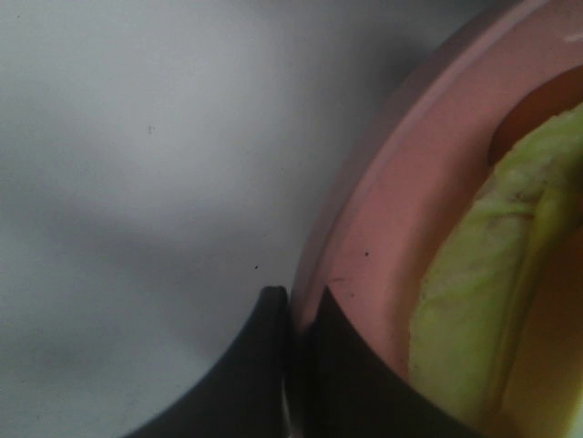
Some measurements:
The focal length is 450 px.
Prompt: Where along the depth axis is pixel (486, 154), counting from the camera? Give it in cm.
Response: 12.3 cm

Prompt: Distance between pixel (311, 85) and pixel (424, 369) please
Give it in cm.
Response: 13.0 cm

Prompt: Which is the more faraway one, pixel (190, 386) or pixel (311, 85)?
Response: pixel (190, 386)

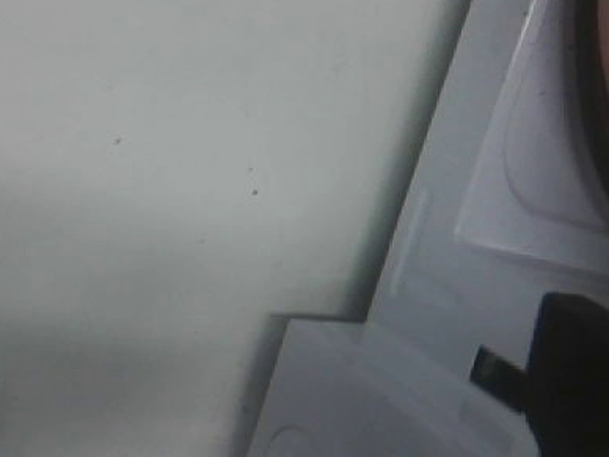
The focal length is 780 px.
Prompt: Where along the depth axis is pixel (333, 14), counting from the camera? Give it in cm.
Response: 28.3 cm

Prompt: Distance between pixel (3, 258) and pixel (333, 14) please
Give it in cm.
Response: 14.3 cm

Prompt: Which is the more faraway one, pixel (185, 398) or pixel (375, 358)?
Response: pixel (185, 398)

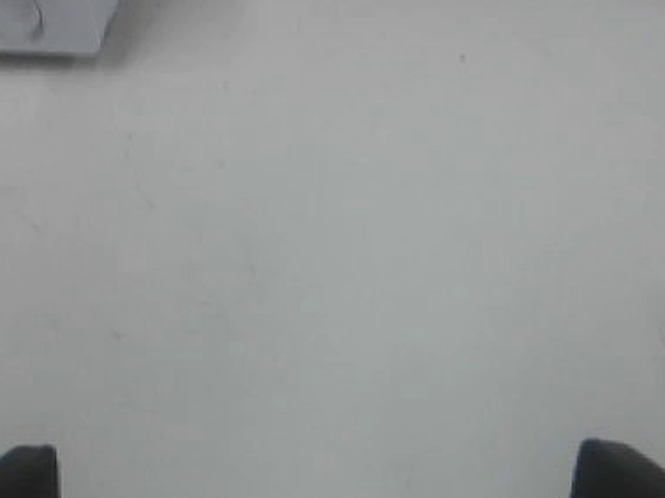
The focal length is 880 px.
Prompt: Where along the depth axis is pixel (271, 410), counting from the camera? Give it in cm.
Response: 39.2 cm

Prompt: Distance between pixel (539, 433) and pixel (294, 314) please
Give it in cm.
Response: 12.6 cm

